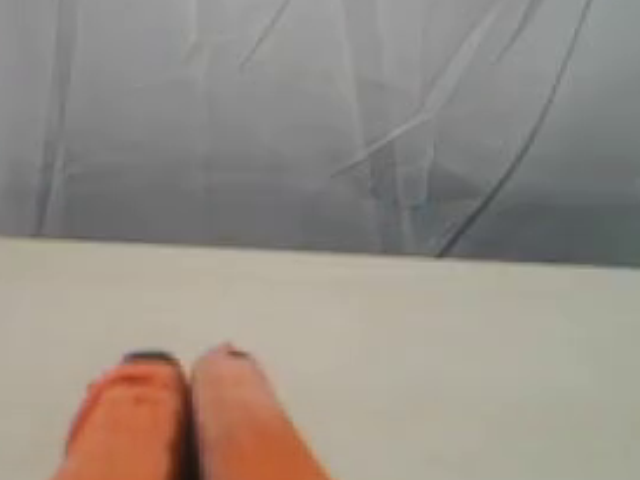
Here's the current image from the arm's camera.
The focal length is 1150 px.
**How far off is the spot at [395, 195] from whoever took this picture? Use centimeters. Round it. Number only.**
82

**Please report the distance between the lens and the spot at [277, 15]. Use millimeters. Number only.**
757

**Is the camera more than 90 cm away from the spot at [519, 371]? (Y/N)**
N

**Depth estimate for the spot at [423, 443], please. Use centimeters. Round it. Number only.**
57

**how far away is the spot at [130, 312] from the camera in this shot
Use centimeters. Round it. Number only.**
64

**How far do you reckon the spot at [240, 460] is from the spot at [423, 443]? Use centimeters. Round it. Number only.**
48

